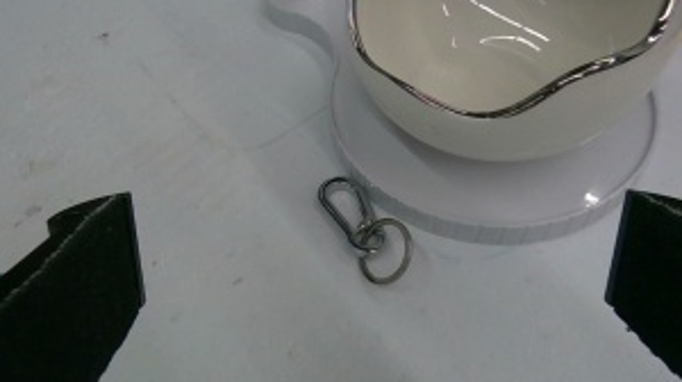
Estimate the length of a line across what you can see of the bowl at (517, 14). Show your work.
Actual size ≈ 11.6 cm
Opposite edges: (353, 39), (676, 39)
Size in pixels = 676 - 353 = 323 px
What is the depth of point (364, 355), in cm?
20.7
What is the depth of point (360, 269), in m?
0.229
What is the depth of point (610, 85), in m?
0.165
